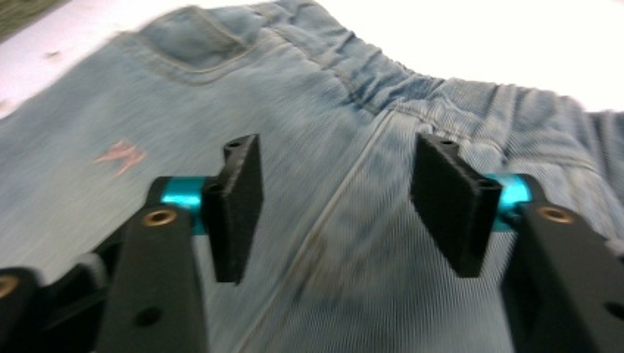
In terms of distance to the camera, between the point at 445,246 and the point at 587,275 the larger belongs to the point at 445,246.
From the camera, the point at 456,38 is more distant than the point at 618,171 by 89 mm.
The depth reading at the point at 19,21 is 243 mm.
